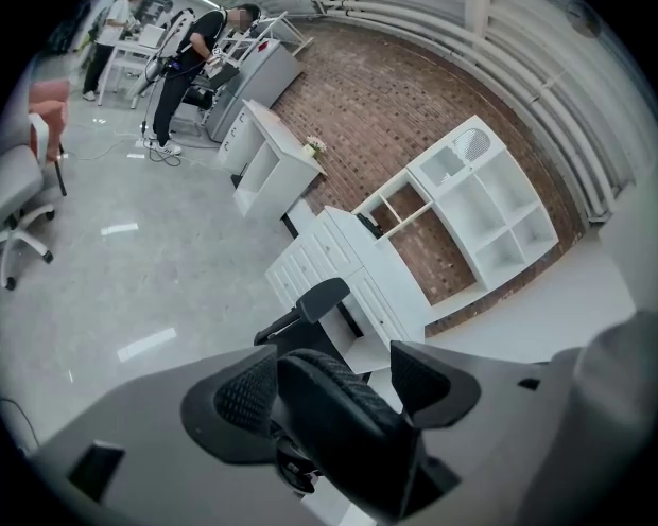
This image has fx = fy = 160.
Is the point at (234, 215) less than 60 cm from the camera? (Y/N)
N.
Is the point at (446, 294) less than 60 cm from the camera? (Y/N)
N.
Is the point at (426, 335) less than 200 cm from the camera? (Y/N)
Y.
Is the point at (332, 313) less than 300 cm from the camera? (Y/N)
Y.
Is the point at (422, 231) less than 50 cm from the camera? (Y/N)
N.
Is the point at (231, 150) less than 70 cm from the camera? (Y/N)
N.
